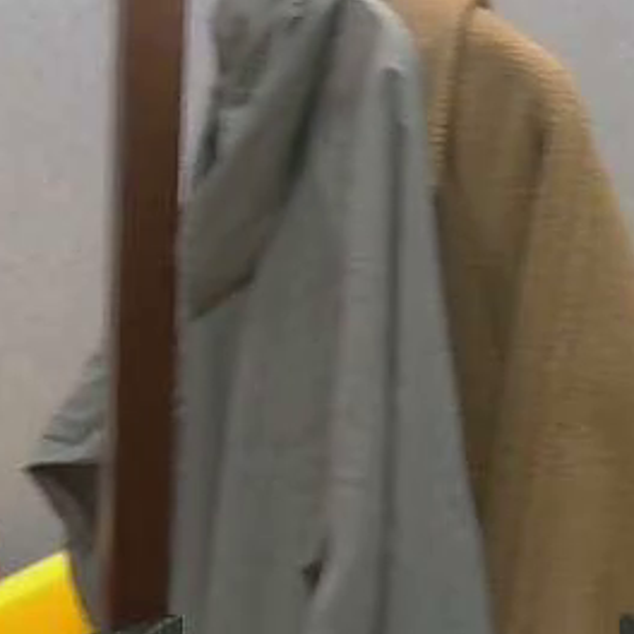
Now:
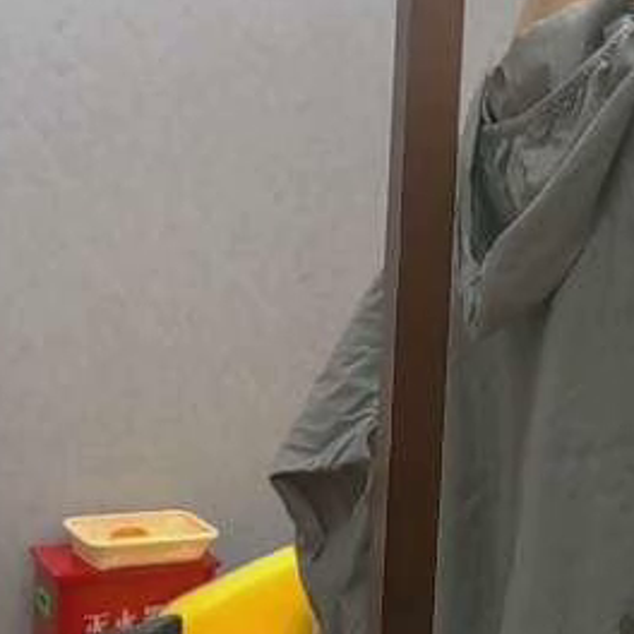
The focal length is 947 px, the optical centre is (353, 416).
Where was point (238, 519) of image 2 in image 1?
[9, 519]
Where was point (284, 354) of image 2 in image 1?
[66, 340]
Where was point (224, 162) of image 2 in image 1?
out of view
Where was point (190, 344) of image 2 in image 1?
out of view
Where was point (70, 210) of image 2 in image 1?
out of view
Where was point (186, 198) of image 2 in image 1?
out of view
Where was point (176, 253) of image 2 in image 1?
out of view
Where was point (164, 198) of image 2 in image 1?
out of view
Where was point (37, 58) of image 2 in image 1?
out of view
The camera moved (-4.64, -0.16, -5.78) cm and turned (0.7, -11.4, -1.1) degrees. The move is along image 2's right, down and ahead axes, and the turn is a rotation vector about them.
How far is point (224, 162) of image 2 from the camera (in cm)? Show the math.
Same point in image 1: out of view, so can't triangulate
Depth by eye ~ 211.4 cm
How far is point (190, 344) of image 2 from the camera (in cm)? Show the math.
Same point in image 1: out of view, so can't triangulate
Depth by eye ~ 212.4 cm
